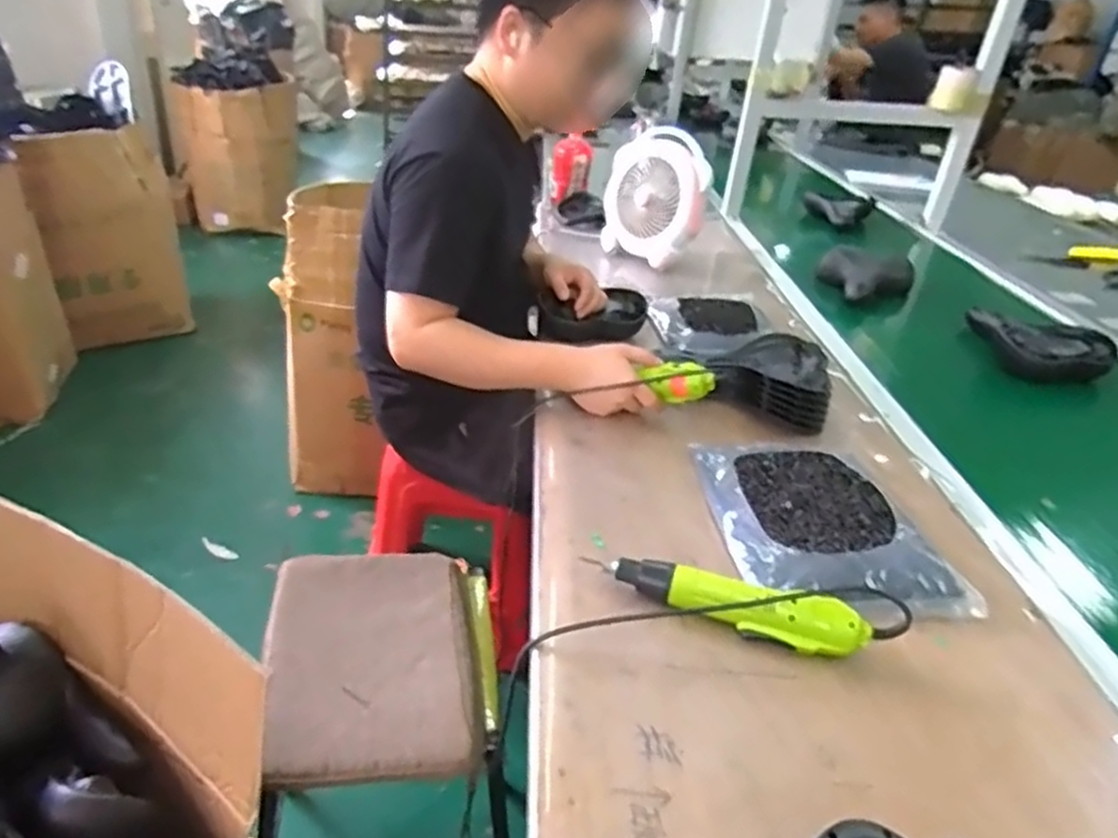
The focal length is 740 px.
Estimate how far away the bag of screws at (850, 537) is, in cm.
83.6
